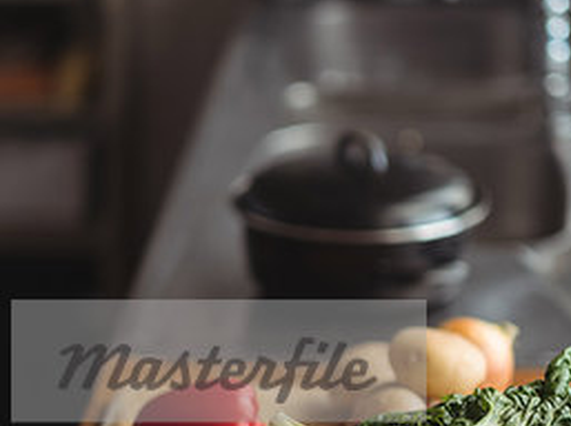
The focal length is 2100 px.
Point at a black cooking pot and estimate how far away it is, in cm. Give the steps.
Location: (356, 218)
Edges: (234, 200), (469, 231)
Size in pixels = √((469 − 234)² + (231 − 200)²) = 237 px
True size ≈ 21.9 cm
Depth = focal length × true size / size in pixels = 2100 × 21.9 / 237 = 194.1 cm
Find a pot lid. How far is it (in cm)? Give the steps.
Location: (361, 194)
Edges: (236, 189), (485, 200)
Size in pixels = √((485 − 236)² + (200 − 189)²) = 249 px
True size ≈ 23.1 cm
Depth = focal length × true size / size in pixels = 2100 × 23.1 / 249 = 194.8 cm
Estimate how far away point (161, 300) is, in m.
2.042
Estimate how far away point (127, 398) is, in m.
1.742
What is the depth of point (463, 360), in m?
1.672
